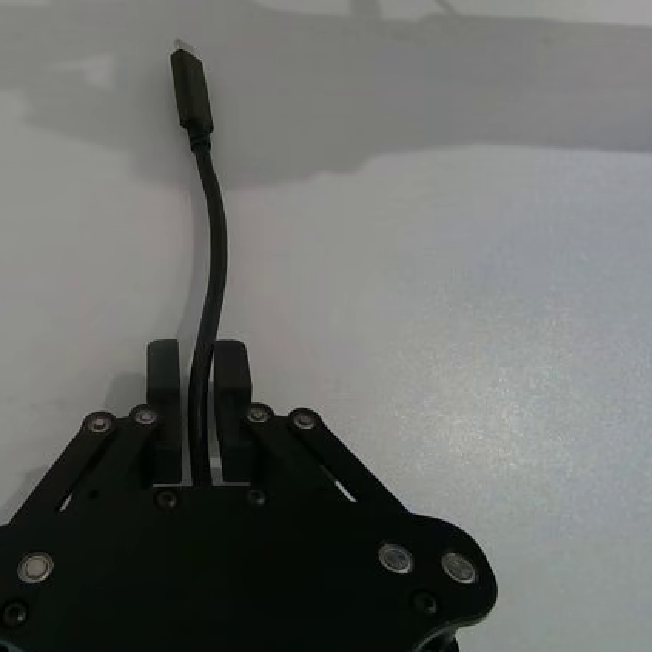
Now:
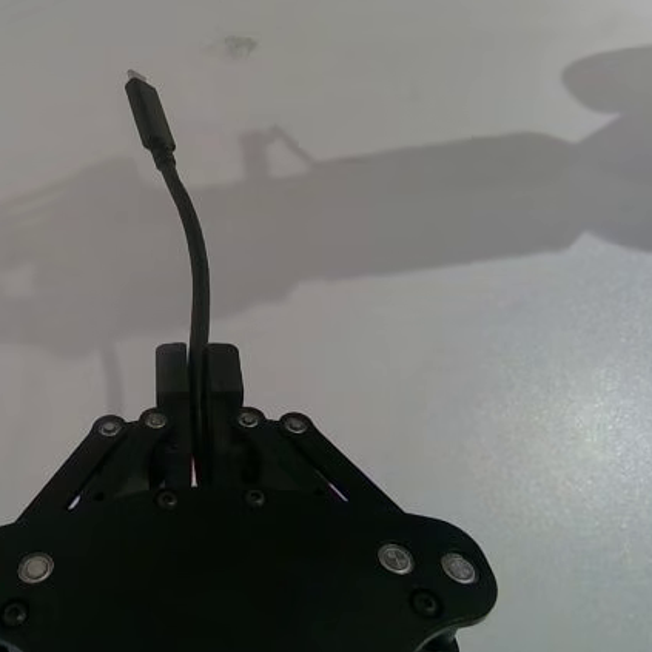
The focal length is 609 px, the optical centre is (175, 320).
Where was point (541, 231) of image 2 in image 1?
[614, 154]
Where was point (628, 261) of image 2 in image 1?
out of view
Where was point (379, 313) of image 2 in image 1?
[422, 210]
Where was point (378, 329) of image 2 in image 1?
[418, 227]
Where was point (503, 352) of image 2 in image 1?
[556, 277]
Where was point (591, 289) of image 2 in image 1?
out of view
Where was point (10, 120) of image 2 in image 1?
out of view
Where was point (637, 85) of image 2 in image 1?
out of view
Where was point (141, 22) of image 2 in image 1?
out of view
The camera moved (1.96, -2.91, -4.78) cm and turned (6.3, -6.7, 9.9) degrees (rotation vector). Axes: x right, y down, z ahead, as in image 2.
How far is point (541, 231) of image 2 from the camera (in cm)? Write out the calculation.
In image 1: (614, 154)
Lens distortion: small
Corrected for the turn = (614, 154) rotated by (-6.3, 6.7, -9.9) degrees = (682, 129)
Shift in x = 682 - 541 = 141 px
Pixels from centre = 682 - 175 = 507 px
Depth = (focal length · move right - pixels from centre · move ahead) / shift = (609 · 1.96 - 507 · (-4.78)) / 141 = (1193.64 - (-2423.46)) / 141 = 3617.1 / 141 = 25.7 cm
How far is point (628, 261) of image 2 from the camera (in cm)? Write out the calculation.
In image 1: out of view, so can't triangulate
Depth by eye ≈ 24.4 cm
